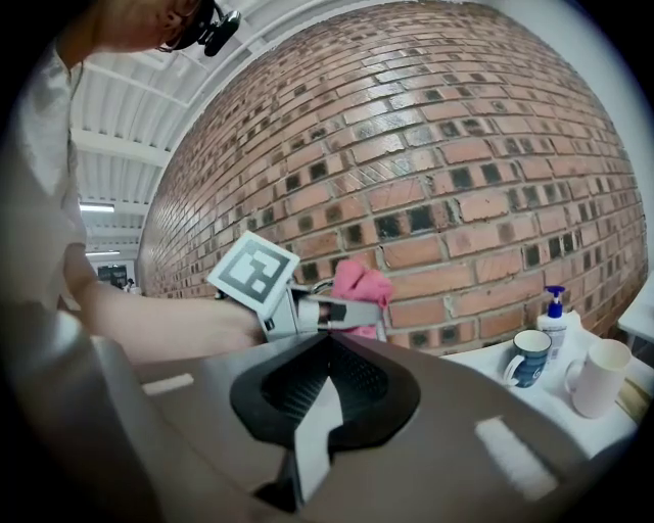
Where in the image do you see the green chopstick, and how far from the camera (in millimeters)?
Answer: not in frame
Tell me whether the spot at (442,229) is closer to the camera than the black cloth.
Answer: not in frame
How far is the cloth from me, looking through this camera (millimeters)? Number only.
Answer: 193
How far off is the spot at (328,167) from whoever took this picture (millimeters)? Number only.
Answer: 339
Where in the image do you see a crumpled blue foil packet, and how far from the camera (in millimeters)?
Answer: crumpled blue foil packet not visible
